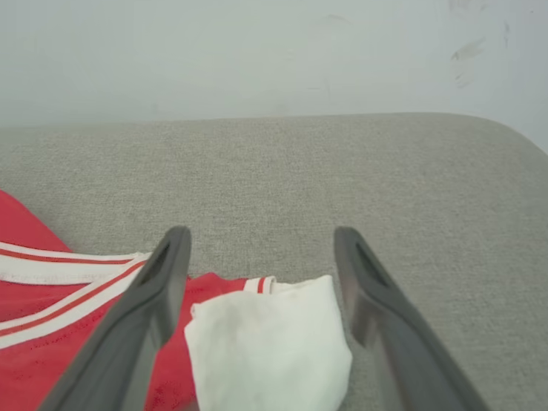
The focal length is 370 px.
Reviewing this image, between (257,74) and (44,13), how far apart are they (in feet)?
0.979

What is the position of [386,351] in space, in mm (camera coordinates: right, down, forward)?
(23, 30, 74)

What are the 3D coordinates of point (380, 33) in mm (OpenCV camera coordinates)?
(150, -242, 521)

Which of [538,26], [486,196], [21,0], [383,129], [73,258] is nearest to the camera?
[73,258]

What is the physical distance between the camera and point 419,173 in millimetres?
327

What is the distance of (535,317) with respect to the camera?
22.1 cm

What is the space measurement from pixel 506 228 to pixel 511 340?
10.2 cm

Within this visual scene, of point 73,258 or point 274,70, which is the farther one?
point 274,70

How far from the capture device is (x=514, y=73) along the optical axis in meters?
0.570

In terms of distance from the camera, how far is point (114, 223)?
26.6 centimetres

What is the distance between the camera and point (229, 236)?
259 mm

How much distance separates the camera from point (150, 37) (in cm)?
50.2

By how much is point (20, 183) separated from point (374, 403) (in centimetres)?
32.2

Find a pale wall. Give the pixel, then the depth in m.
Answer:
(156, 28), 0.496 m

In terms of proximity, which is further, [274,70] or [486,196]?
[274,70]

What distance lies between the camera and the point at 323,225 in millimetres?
271

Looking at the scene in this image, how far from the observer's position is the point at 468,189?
31.3 centimetres

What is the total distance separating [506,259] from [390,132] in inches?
7.21
